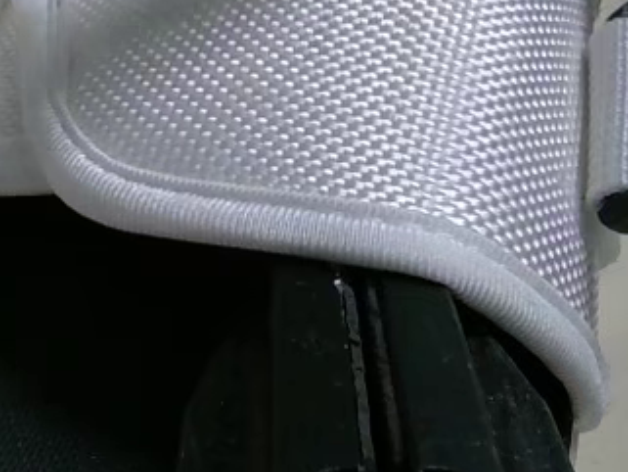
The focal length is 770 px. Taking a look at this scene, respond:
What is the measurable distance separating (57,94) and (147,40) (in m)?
0.01

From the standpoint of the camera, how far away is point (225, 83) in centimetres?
7.9

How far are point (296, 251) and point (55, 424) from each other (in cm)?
4.7

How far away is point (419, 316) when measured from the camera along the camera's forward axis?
0.223ft

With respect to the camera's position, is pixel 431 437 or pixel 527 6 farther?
pixel 527 6

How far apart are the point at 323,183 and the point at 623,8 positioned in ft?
0.19

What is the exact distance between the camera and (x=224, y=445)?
0.195ft

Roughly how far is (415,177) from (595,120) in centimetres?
3.5

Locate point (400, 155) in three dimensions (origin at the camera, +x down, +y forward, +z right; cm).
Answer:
(-0.8, 7.7, 0.8)

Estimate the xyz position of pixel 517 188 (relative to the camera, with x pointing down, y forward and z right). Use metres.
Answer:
(-0.005, 0.082, 0.021)

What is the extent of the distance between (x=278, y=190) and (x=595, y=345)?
0.04 meters

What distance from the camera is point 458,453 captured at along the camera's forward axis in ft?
0.20

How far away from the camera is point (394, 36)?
0.275 feet

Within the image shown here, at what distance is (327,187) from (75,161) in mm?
26

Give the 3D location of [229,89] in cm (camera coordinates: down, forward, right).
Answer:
(-1.5, 7.9, -0.9)

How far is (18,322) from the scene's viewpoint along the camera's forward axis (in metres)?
0.11

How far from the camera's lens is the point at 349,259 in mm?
71

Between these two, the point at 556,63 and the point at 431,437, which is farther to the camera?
the point at 556,63

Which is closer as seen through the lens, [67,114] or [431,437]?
[431,437]

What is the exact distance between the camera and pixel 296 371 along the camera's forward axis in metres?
0.06

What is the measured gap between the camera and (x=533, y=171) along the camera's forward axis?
84 mm
